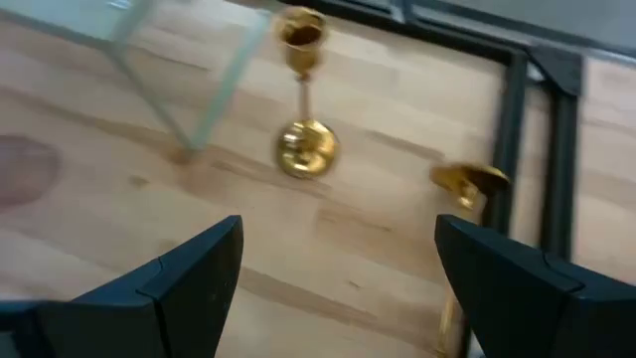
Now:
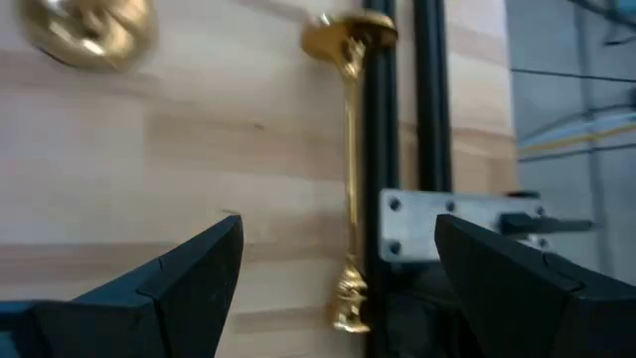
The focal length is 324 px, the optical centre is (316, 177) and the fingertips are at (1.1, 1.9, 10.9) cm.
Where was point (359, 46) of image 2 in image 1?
[472, 185]
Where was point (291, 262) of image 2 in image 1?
[388, 337]
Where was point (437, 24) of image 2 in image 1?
[564, 169]
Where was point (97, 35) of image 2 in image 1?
[306, 162]
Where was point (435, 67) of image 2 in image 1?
[559, 200]
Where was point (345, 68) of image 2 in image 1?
[459, 200]
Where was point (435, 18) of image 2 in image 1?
[563, 164]
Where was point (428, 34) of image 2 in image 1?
[556, 175]
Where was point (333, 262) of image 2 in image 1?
[426, 352]
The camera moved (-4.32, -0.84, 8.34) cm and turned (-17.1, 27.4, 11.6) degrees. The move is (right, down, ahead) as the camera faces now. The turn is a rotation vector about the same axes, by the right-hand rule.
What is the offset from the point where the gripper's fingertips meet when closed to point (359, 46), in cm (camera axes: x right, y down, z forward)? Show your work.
Match in image 1: (472, 185)
Lens distortion: small
Corrected for the turn = (472, 185) rotated by (17.1, -27.4, -11.6) degrees = (298, 74)
Parallax in x = 298 - 359 = -61 px
Pixels from centre = 298 - 316 = -18 px
Depth = (focal length * move right - pixels from centre * move ahead) / parallax = (324 * (-4.32) - (-18) * 8.34) / (-61) = (-1399.68 - (-150.12)) / (-61) = -1249.56 / (-61) = 20.5 cm
Right of the camera = (x - centre x) * depth / focal length = (359 - 316) * 20.5 / 324 = 2.7 cm
Down from the camera = (y - centre y) * depth / focal length = (46 - 177) * 20.5 / 324 = -8.3 cm
Offset = (right, down, depth) - fingertips = (2.7, -8.3, 20.5) - (1.1, 1.9, 10.9) = (1.6, -10.2, 9.6) cm
Is that point where the fingertips would close? no
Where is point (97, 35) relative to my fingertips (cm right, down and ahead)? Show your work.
Match in image 1: (306, 162)
Lens distortion: small
Corrected for the turn = (306, 162) rotated by (17.1, -27.4, -11.6) degrees = (113, 70)
Parallax in y = 70 - 35 = 35 px
Pixels from centre = 70 - 177 = -107 px
Depth = (focal length * move down - pixels from centre * move ahead) / parallax = (324 * (-0.84) - (-107) * 8.34) / 35 = (-272.16 - (-892.38)) / 35 = 620.22 / 35 = 17.7 cm
Right of the camera: about -12.1 cm
Down from the camera: about -7.9 cm
Offset = (right, down, depth) - fingertips = (-12.1, -7.9, 17.7) - (1.1, 1.9, 10.9) = (-13.2, -9.8, 6.8) cm
Is that point where the fingertips would close? no
